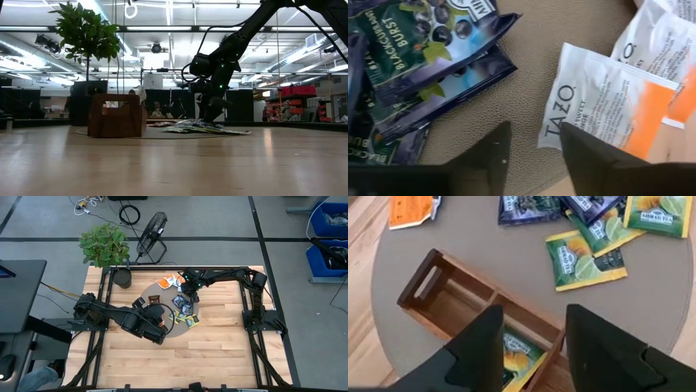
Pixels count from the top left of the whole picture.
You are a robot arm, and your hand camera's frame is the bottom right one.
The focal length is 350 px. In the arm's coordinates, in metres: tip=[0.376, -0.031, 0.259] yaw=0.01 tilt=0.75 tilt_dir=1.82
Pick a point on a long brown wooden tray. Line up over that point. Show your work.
Long brown wooden tray: pixel (440, 292)
Spot straight below the gripper: (571, 374)
Gap right in the picture ≈ -0.144 m
Gap up in the picture ≈ 0.093 m
Picture right, in the arm's axes = (cos(yaw), sin(yaw)) = (cos(0.01), sin(0.01)) = (1.000, 0.010)
Picture up, in the arm's axes = (-sin(yaw), cos(yaw)) = (-0.010, 1.000)
Move = gap right × picture right + gap up × picture up = -0.144 × (1.000, 0.010) + 0.093 × (-0.010, 1.000) = (-0.145, 0.092) m
New position = tip + move = (0.376, -0.031) + (-0.145, 0.092) = (0.231, 0.061) m
Distance to move = √((-0.145)² + 0.092²) = 0.172 m
Already lined up (within 0.02 m)? 0.172 ≥ 0.02, so no
